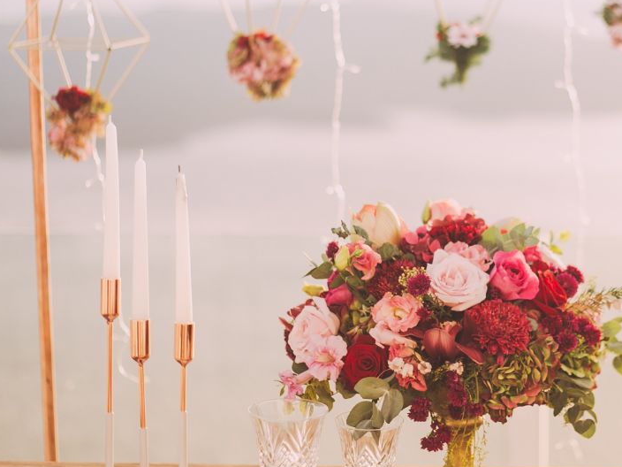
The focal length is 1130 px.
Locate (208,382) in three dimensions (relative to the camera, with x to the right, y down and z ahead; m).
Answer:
(-0.23, 0.34, 2.70)

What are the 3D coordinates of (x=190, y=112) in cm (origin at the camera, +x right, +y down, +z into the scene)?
(-27, -27, 259)

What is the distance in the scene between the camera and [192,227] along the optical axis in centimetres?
259

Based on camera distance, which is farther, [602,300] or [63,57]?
[63,57]

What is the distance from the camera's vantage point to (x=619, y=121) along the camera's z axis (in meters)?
2.45

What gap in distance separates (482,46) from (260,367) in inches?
35.9

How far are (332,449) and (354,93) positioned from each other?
893 millimetres

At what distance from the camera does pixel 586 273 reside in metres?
2.53

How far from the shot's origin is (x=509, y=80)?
96.5 inches

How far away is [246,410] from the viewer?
276 cm

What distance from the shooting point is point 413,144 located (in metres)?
2.52

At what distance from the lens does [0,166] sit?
104 inches

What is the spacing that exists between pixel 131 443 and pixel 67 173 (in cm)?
65

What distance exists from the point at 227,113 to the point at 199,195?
0.64 feet

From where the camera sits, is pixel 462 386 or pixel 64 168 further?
pixel 64 168

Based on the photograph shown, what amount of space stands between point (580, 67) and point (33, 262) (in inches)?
51.4

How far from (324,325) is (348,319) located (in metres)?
0.04

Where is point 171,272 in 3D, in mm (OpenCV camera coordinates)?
(-310, 87, 2623)

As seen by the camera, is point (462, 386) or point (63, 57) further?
point (63, 57)

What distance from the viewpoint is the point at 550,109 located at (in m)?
2.46

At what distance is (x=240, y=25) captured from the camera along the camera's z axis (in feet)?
8.16
